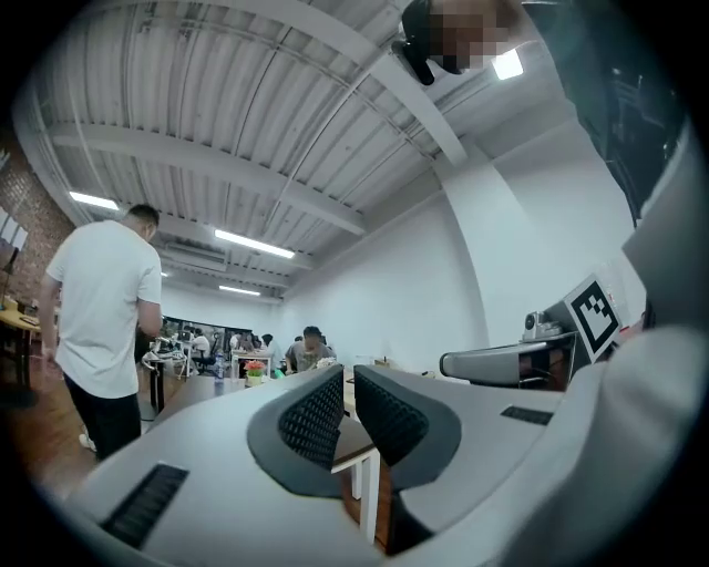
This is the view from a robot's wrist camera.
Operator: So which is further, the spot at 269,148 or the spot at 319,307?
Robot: spot at 319,307
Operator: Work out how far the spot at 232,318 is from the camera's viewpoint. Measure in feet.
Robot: 15.6
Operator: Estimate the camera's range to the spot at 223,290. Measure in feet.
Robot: 14.9
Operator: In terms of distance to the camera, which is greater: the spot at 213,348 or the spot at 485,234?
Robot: spot at 213,348
